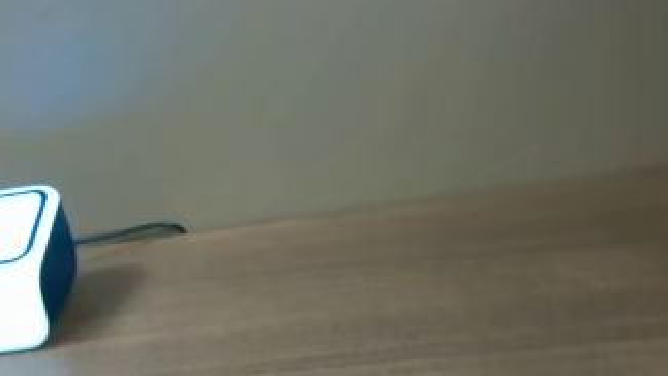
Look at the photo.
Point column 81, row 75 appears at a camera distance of 57.3cm.
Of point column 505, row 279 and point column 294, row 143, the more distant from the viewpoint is point column 294, row 143.
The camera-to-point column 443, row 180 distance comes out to 62.9cm.
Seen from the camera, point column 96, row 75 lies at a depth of 57.4cm.
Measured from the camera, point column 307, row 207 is 63.2cm away.
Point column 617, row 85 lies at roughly 60.3cm from the camera.
